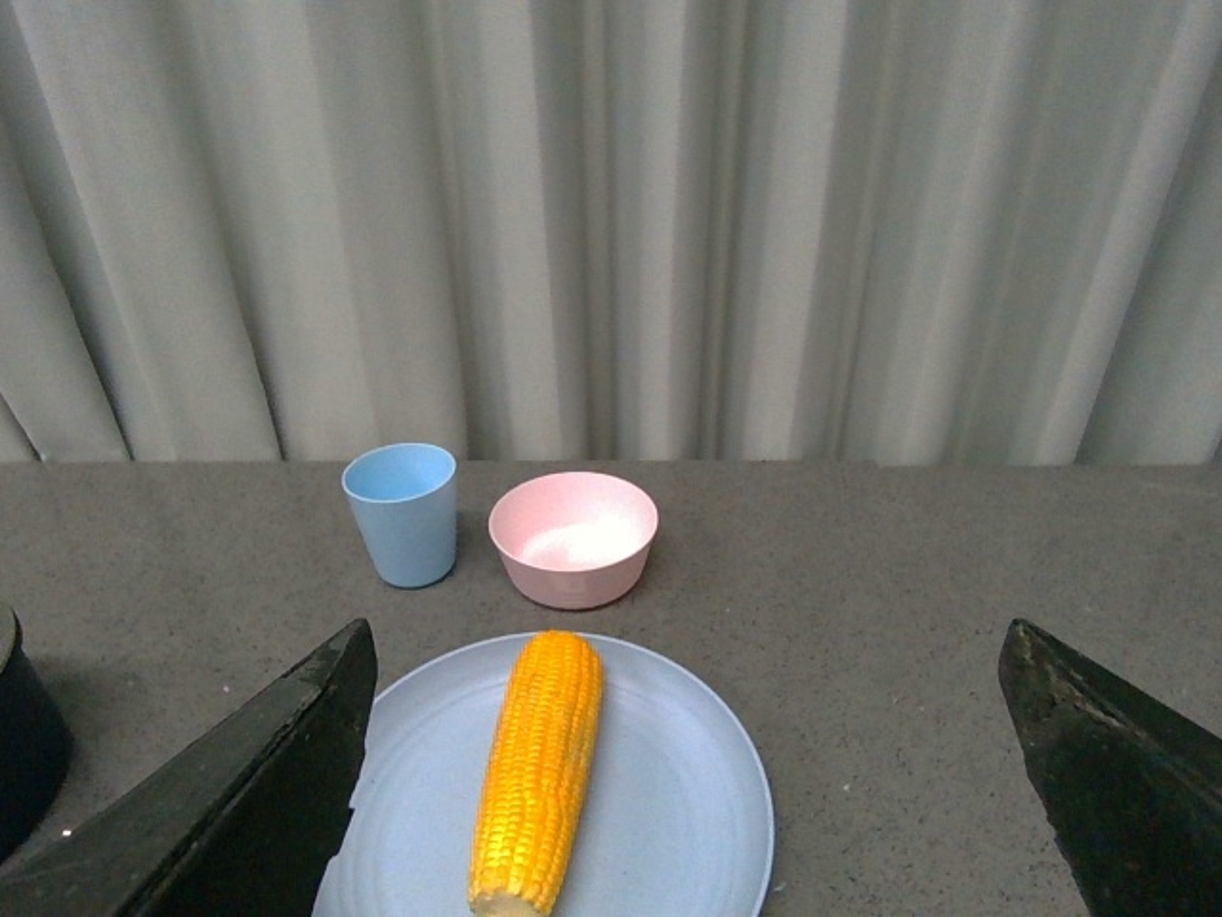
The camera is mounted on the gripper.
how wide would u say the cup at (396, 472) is My estimate is 3 inches.
